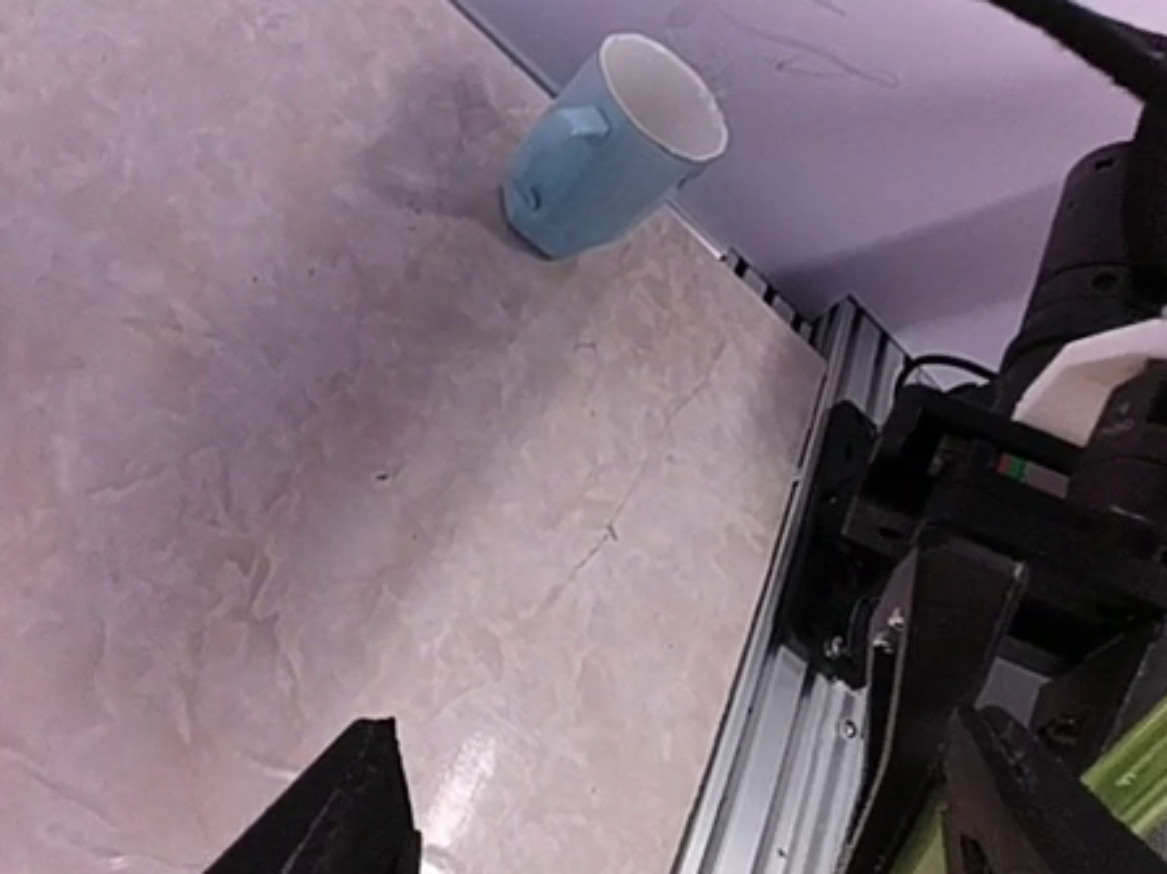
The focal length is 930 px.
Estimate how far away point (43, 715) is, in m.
0.230
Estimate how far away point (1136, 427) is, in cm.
10.5
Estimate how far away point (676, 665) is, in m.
0.419
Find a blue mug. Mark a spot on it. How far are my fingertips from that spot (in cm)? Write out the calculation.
Where the fingertips would meet: pixel (679, 763), depth ≈ 9.4 cm
Blue mug: pixel (631, 126), depth ≈ 42.6 cm
Ahead = object depth − fingertip depth = 42.6 − 9.4 = 33.2 cm
Right of the fingertips ≈ -1.8 cm
Down from the fingertips ≈ -13.4 cm
Distance = √(ahead² + right² + down²) = √(33.2² + (-1.8)² + (-13.4)²) = 35.8 cm
